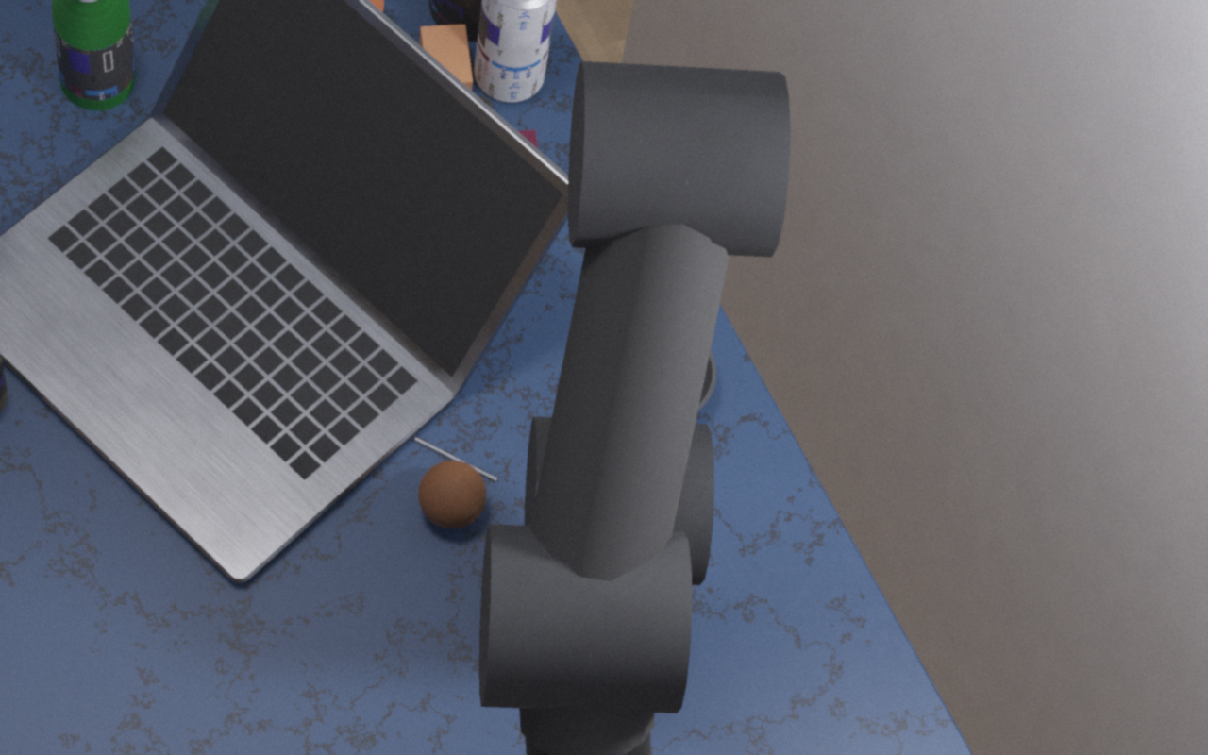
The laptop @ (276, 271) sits 2.1 meters from the camera.
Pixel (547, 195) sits 2.0 meters from the camera.
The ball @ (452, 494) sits 2.0 meters from the camera.
